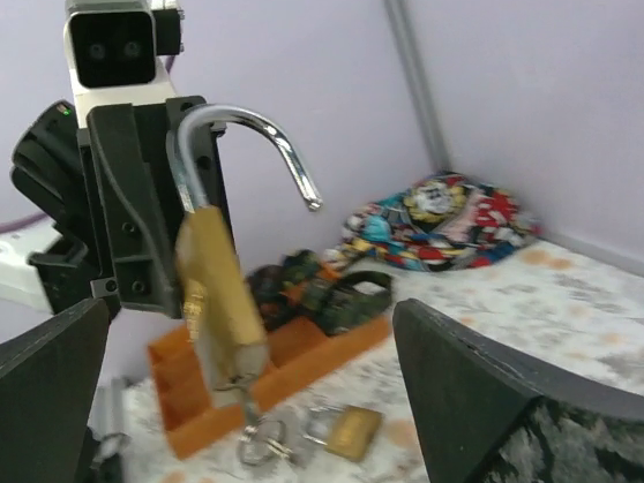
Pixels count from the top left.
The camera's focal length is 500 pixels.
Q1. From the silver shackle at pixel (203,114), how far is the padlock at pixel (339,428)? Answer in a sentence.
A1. In the real scene, the silver shackle at pixel (203,114) and the padlock at pixel (339,428) are separated by 0.464 m, point to point.

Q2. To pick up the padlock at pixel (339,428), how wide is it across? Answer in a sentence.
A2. To fit around the padlock at pixel (339,428), the fingers should spread 0.061 m.

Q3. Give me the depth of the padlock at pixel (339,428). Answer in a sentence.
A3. The padlock at pixel (339,428) appears at a camera distance of 0.594 m.

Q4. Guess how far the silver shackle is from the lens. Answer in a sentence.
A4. The camera is separated from the silver shackle by 0.248 m.

